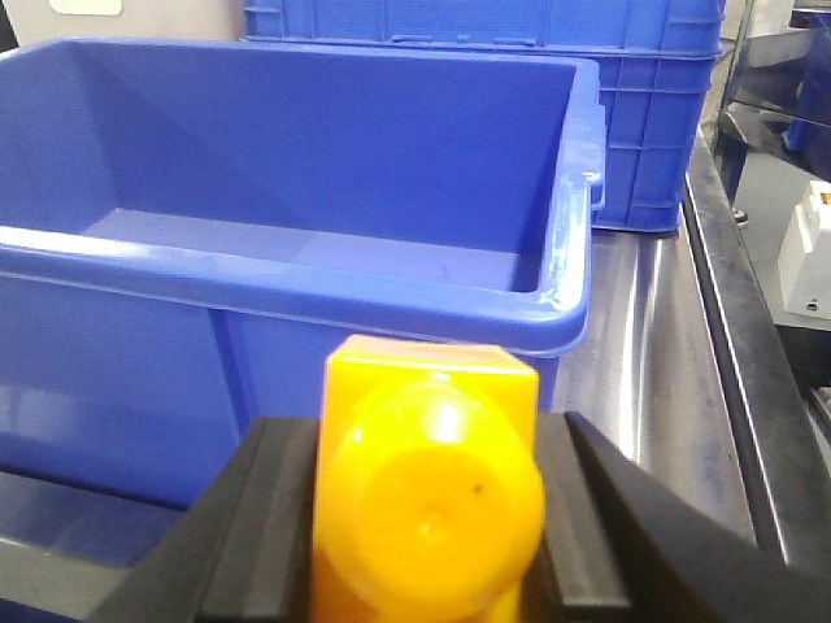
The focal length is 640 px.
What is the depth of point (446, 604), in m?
0.077
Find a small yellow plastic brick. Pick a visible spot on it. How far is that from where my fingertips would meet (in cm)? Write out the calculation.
Where the fingertips would meet: pixel (414, 451), depth ≈ 12.0 cm
Small yellow plastic brick: pixel (429, 496), depth ≈ 7.6 cm
Ahead = object depth - fingertip depth = 7.6 - 12.0 = -4.4 cm
Right of the fingertips ≈ 0.2 cm
Down from the fingertips ≈ -0.6 cm
Straight-line distance = sqrt(ahead^2 + right^2 + down^2) = sqrt((-4.4)^2 + 0.2^2 + (-0.6)^2) = 4.4 cm
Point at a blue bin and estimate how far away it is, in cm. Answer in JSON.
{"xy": [223, 208], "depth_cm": 62.6}
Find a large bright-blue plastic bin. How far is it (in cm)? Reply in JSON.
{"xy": [656, 48], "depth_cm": 52.6}
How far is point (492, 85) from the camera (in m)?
0.502
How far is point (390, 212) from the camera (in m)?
0.583
